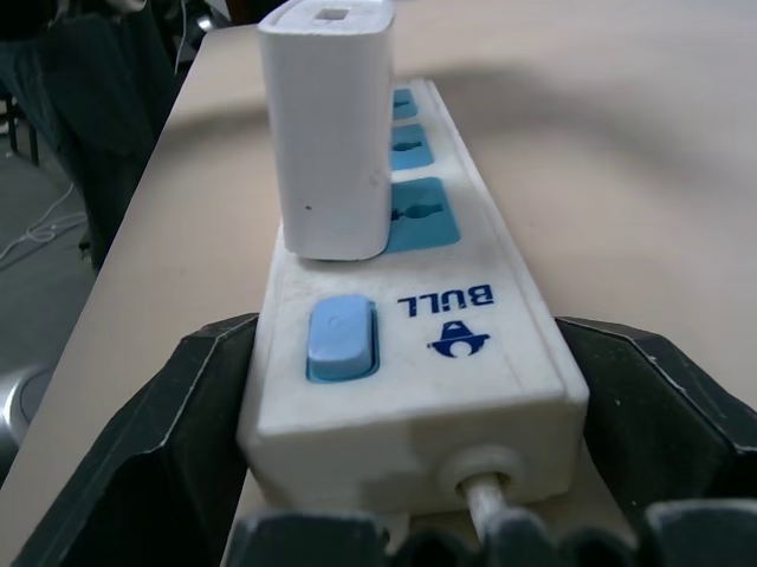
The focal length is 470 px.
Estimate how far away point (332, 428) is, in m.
0.071
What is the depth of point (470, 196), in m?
0.119
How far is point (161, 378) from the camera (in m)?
0.067
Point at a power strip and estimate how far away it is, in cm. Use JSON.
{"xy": [471, 389], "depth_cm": 7.3}
